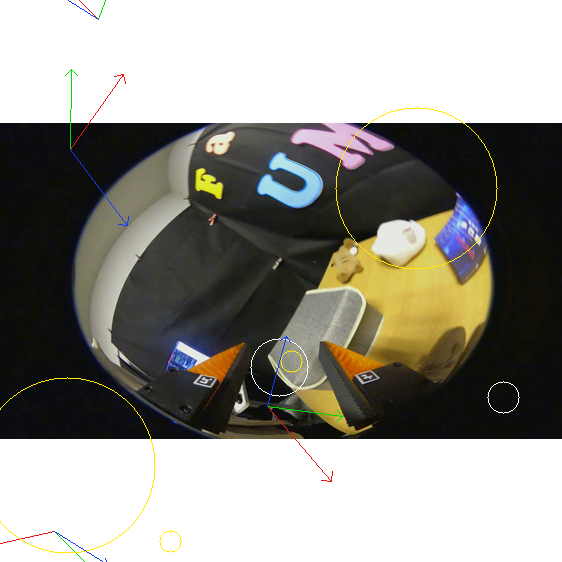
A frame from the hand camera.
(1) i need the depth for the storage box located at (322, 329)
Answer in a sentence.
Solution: The depth is 10.9 inches.
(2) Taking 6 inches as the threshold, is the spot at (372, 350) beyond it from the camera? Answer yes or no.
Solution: yes
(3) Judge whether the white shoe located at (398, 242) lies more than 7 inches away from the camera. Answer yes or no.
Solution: yes
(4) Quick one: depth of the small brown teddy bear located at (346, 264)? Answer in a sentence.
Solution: It's about 22.7 inches away.
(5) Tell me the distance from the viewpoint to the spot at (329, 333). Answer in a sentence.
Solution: It's roughly 10.2 inches from the lens.
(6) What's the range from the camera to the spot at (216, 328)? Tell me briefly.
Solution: Somewhere near 36.2 inches.
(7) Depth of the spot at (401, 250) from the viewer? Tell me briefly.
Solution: Estimated at 11.9 inches.
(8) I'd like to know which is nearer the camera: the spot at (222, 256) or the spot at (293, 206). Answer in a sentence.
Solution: The spot at (293, 206) is in front.
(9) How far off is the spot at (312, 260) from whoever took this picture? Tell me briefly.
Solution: Estimated at 42.5 inches.
